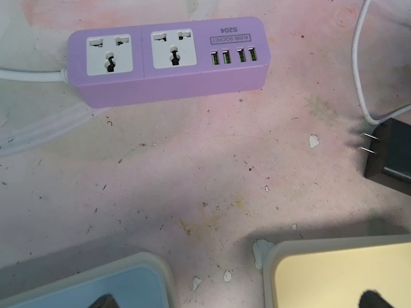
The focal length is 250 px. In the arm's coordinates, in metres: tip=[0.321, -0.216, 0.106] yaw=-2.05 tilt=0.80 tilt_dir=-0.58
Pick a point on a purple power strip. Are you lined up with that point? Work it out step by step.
Purple power strip: pixel (168, 60)
Going straight down, the gripper lands at: (225, 272)
Gap right in the image ≈ -0.048 m
Gap up in the image ≈ 0.144 m
Image right, in the arm's axes = (cos(yaw), sin(yaw)) = (cos(-2.05), sin(-2.05)) = (-0.461, -0.887)
Image up, in the arm's axes = (-sin(yaw), cos(yaw)) = (0.887, -0.461)
Move = gap right × image right + gap up × image up = -0.048 × (-0.461, -0.887) + 0.144 × (0.887, -0.461) = (0.150, -0.024) m
New position = tip + move = (0.321, -0.216) + (0.150, -0.024) = (0.471, -0.240) m
Distance to move = √(0.150² + (-0.024)²) = 0.152 m
Lined up (within 0.02 m)? 0.152 ≥ 0.02, so no
